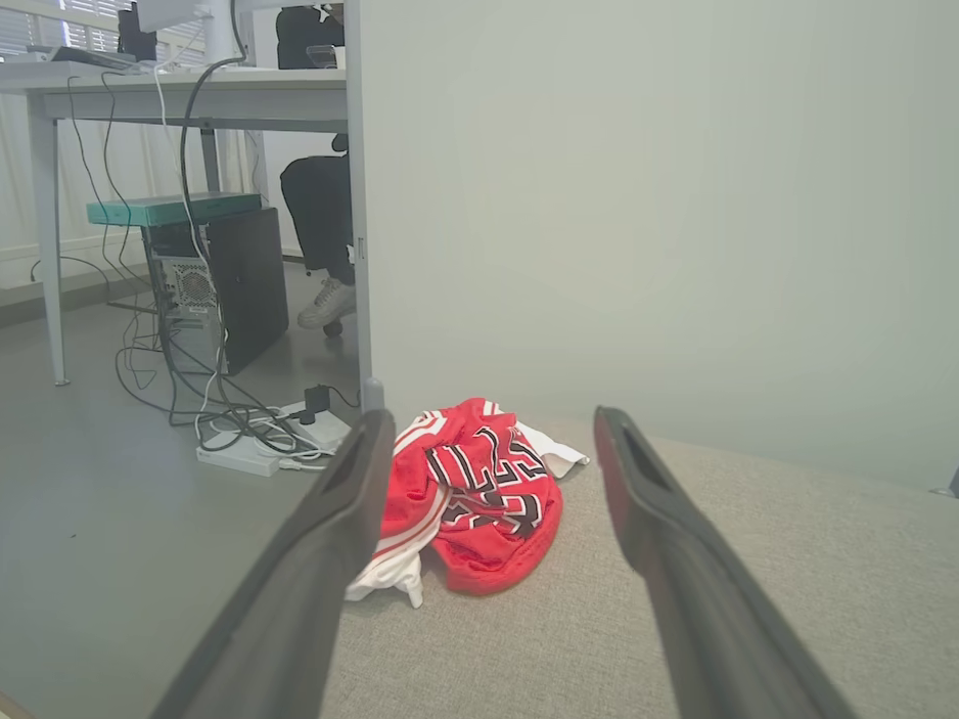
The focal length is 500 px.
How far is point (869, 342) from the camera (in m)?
0.686
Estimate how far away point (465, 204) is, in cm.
79.5
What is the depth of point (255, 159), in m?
2.878
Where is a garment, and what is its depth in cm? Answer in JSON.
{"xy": [314, 179], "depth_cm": 157.8}
